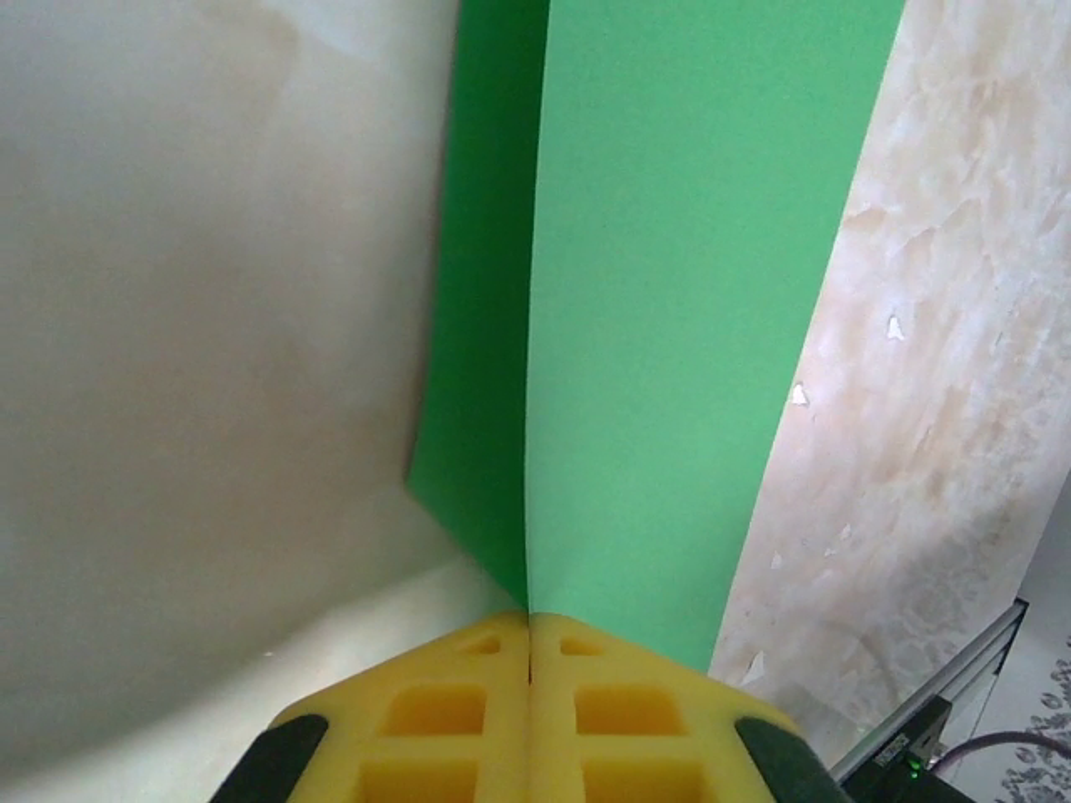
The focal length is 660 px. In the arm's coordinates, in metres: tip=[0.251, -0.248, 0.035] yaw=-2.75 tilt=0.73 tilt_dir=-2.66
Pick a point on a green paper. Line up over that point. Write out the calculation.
Green paper: pixel (705, 121)
Where the gripper would land: (441, 575)
Gap right in the image: about 0.055 m
Gap up in the image: about 0.069 m
Image right, in the arm's axes = (cos(yaw), sin(yaw)) = (cos(-2.75), sin(-2.75)) = (-0.924, -0.382)
Image up, in the arm's axes = (-sin(yaw), cos(yaw)) = (0.382, -0.924)
Move = gap right * image right + gap up * image up = 0.055 * (-0.924, -0.382) + 0.069 * (0.382, -0.924) = (-0.024, -0.085) m
Target = tip + move = (0.251, -0.248) + (-0.024, -0.085) = (0.227, -0.333) m
Length of the move = sqrt((-0.024)^2 + (-0.085)^2) = 0.088 m
Lined up before moving (within 0.02 m)? 0.088 >= 0.02, so no
